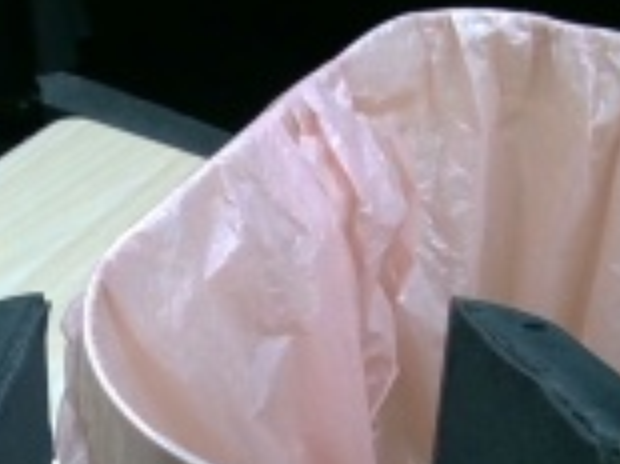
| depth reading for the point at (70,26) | 173.0 cm. |
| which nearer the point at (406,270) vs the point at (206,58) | The point at (406,270). |
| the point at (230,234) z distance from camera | 17.0 cm. |
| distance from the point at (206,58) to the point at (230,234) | 151.1 cm. |
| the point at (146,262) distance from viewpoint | 15.1 cm. |
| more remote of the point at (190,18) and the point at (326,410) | The point at (190,18). |
